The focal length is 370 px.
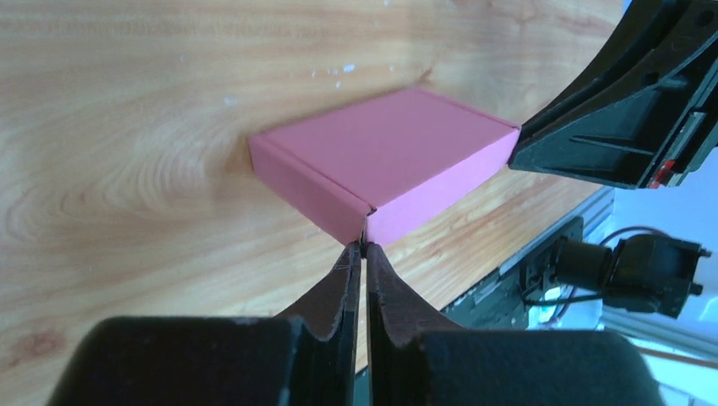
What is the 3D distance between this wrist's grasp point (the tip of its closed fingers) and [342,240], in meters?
0.009

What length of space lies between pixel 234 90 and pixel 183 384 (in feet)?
0.56

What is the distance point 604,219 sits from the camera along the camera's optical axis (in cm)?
67.2

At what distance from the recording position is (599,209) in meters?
0.65

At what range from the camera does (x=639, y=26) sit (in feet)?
0.68

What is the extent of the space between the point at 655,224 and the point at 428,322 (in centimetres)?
78.5

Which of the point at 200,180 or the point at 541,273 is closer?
the point at 200,180

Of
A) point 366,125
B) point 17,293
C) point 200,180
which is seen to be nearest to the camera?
point 17,293

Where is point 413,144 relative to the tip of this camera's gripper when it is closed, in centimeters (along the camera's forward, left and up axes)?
(3.1, -2.5, 4.8)

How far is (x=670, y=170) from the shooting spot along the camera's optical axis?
0.700 feet

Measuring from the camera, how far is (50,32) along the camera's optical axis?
0.13 metres

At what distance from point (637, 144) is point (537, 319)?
13.99 inches

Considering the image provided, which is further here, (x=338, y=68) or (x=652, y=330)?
(x=652, y=330)

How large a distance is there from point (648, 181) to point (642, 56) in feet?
0.24

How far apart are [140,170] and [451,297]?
0.28 m

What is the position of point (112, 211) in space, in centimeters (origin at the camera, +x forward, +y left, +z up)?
(15.0, 10.5, -0.2)

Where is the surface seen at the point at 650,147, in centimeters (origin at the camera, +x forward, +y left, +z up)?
(20.8, -16.4, 3.4)

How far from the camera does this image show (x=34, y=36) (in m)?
0.13

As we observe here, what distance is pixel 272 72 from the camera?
0.19 m

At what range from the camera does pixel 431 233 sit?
0.31 meters

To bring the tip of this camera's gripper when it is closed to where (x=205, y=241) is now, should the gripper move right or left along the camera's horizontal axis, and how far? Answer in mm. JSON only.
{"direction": "left", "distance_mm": 77}

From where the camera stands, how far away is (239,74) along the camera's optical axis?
0.580ft

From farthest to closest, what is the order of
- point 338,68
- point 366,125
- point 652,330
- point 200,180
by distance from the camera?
point 652,330 > point 338,68 > point 366,125 > point 200,180

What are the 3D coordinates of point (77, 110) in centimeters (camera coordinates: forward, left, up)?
(13.7, 10.9, 3.7)

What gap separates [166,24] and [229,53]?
0.03 meters

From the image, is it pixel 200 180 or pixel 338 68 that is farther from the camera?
pixel 338 68

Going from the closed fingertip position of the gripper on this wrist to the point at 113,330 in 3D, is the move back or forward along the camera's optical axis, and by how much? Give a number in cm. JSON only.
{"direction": "back", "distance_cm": 11.7}
